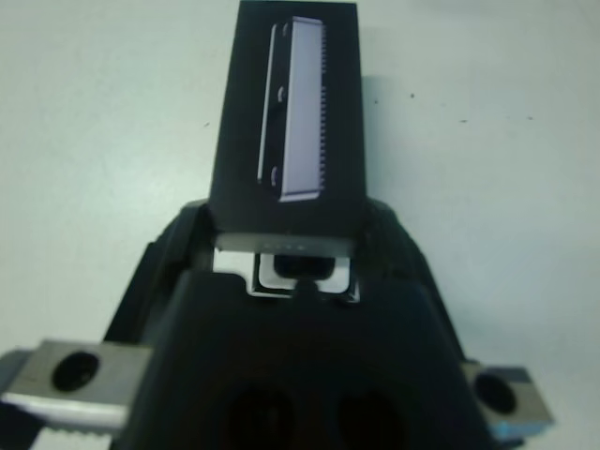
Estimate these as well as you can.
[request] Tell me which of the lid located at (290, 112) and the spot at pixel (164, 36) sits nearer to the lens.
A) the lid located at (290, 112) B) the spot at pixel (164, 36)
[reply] A
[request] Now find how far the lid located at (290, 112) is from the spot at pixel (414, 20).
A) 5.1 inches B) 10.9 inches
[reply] A
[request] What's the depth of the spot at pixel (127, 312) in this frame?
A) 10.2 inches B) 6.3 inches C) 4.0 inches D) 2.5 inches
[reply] D
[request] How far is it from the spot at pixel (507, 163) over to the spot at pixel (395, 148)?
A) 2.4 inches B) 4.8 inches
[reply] A
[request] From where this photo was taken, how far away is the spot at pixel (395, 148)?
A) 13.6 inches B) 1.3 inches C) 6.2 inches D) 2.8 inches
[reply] C
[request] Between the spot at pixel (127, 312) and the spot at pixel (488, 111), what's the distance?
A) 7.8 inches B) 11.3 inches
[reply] A
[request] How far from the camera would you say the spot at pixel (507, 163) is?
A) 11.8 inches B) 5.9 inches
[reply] B
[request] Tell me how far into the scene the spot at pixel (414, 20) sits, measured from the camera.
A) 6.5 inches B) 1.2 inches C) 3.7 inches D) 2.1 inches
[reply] A
